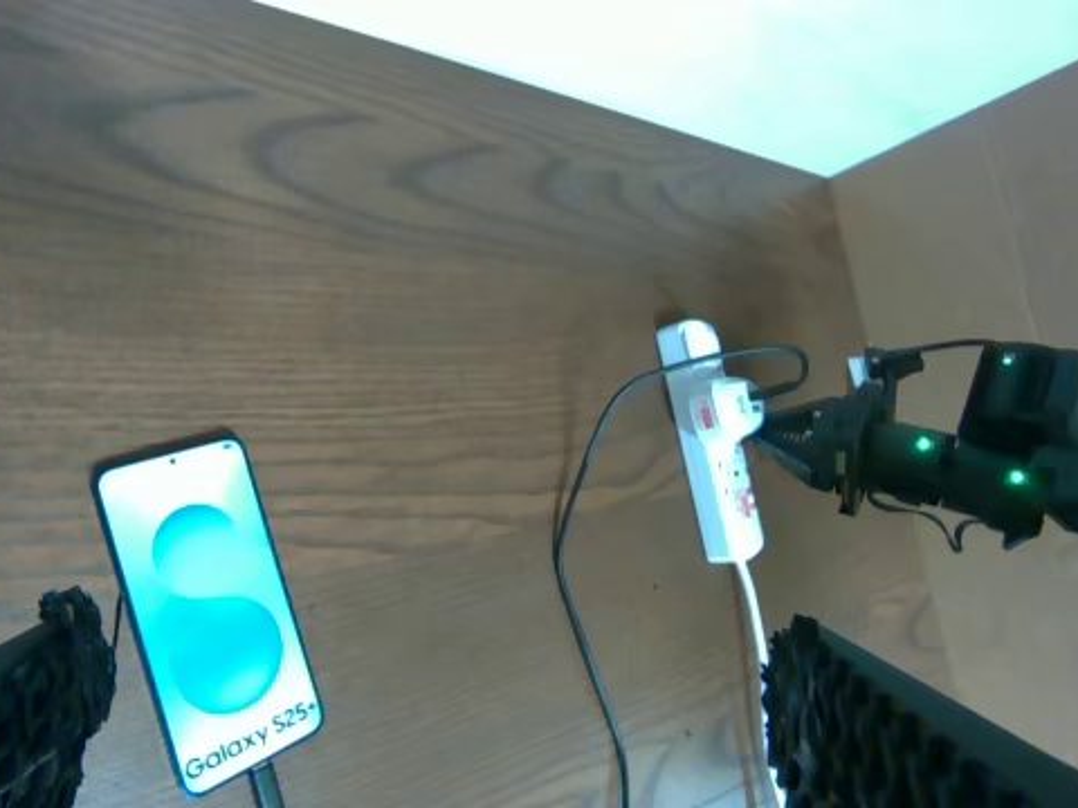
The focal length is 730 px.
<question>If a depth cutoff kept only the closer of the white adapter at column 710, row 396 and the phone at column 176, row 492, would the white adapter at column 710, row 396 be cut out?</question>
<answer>Yes.</answer>
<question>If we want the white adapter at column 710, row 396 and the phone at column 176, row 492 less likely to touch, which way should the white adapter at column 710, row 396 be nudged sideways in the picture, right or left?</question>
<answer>Right.</answer>
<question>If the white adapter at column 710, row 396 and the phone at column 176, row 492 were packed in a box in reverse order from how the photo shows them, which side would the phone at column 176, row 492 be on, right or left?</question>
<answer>Right.</answer>
